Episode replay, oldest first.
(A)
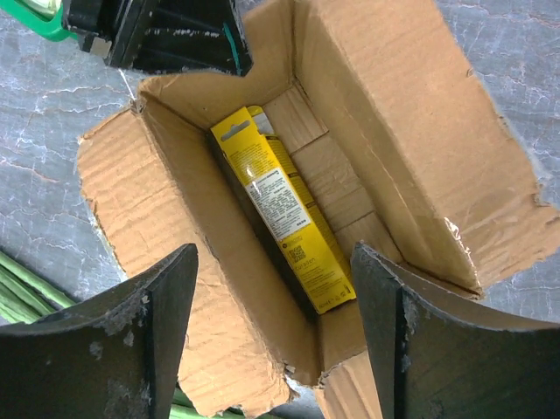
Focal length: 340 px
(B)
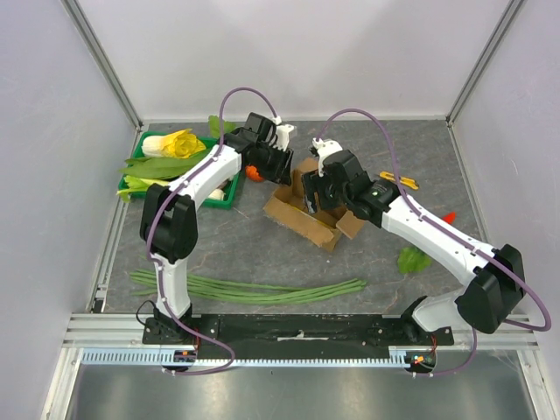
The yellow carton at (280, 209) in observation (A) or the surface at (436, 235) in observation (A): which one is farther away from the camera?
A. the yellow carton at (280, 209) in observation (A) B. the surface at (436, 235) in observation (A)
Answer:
A
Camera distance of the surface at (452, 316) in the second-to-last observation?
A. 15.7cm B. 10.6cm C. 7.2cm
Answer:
C
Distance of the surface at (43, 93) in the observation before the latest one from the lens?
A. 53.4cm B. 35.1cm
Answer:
B
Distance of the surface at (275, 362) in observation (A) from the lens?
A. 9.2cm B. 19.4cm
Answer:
B
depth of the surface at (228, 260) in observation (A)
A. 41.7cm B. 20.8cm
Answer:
B
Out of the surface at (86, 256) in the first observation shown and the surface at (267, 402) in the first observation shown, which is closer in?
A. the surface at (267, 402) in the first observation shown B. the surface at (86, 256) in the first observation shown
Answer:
A
